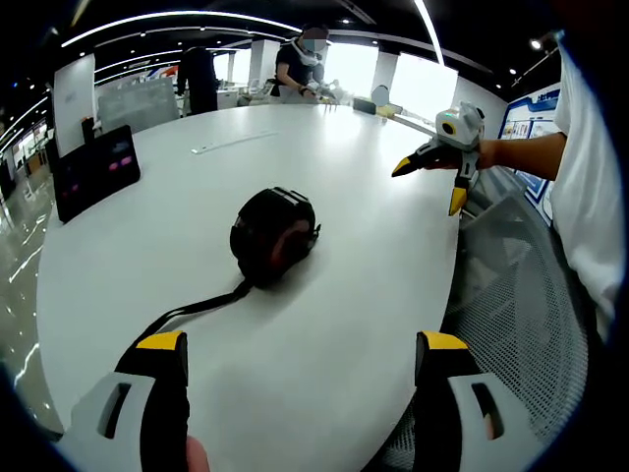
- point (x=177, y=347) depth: 7.6 cm.
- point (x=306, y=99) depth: 137.0 cm.
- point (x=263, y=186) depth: 34.8 cm.
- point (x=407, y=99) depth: 412.0 cm.
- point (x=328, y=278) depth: 22.4 cm.
